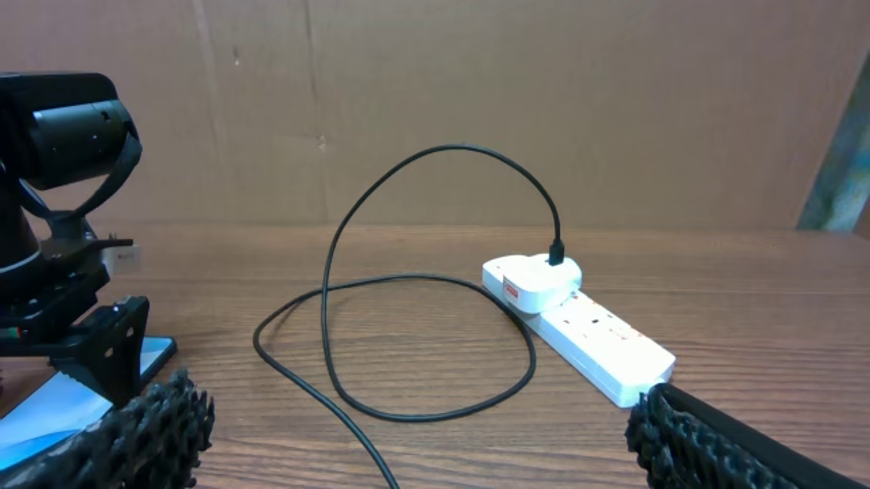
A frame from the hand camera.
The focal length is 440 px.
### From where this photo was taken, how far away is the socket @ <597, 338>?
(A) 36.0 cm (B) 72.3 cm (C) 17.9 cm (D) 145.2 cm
A

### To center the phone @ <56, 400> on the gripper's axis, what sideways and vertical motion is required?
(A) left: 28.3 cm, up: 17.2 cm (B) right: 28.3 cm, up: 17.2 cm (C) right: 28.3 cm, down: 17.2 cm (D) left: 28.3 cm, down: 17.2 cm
D

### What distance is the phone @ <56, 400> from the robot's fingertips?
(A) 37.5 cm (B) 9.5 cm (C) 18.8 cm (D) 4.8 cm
A

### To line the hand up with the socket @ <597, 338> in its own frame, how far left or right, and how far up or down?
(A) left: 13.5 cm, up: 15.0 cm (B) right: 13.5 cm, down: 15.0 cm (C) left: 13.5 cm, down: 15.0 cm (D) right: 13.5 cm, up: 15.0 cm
B

